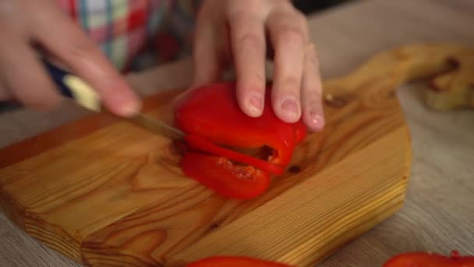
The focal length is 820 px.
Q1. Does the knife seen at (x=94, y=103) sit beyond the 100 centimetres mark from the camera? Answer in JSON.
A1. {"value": false}

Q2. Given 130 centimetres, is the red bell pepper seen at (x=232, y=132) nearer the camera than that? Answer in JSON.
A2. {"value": true}

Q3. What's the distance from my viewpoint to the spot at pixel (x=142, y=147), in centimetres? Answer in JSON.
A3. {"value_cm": 62.6}

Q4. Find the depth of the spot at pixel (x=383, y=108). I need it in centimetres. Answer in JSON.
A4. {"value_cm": 68.0}

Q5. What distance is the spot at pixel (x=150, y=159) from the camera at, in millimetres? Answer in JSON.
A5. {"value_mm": 616}

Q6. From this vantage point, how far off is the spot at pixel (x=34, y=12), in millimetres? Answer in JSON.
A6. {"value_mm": 544}

